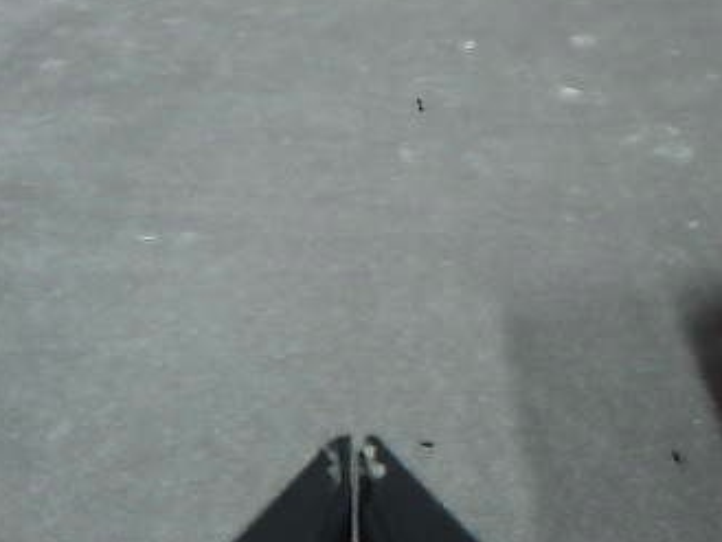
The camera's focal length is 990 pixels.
The spot at pixel column 494, row 31 is at a depth of 23.1 inches.
The depth of the spot at pixel column 690, row 529 is 10.7 inches.
Weighing the spot at pixel column 538, row 161 against the spot at pixel column 369, row 492 for camera distance, the nearer is the spot at pixel column 369, row 492.
In this image, the depth of the spot at pixel column 25, row 501 is roughly 11.3 inches.
The spot at pixel column 172, row 53 and the spot at pixel column 529, row 415 differ in depth, and the closer of them is the spot at pixel column 529, row 415.
From the spot at pixel column 690, row 529 to the spot at pixel column 538, row 161 it is 8.5 inches.
